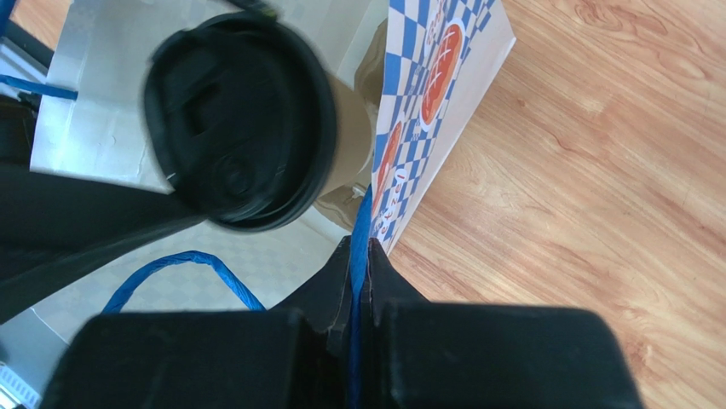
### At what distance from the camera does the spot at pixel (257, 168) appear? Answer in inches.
It's about 5.4 inches away.

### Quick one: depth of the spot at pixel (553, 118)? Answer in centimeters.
Looks like 36.6 centimeters.

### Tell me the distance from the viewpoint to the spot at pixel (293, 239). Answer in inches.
Around 17.3 inches.

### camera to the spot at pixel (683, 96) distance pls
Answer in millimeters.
Somewhere near 338 millimeters.

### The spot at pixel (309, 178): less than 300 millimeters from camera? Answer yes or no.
Yes.

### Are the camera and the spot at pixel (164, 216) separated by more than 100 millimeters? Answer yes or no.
Yes.

